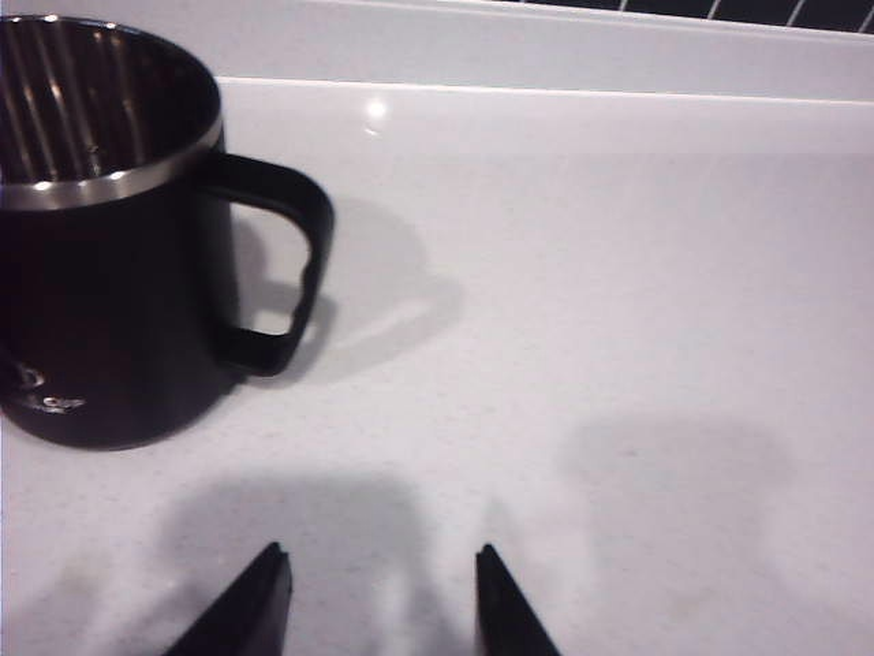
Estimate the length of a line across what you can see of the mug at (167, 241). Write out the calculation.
True span: about 12.5 cm
Edges: (167, 40), (167, 436)
Apparent span = 436 - 40 = 396 px
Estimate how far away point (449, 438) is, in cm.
23.8
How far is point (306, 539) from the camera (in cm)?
20.1
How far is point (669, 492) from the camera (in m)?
0.239
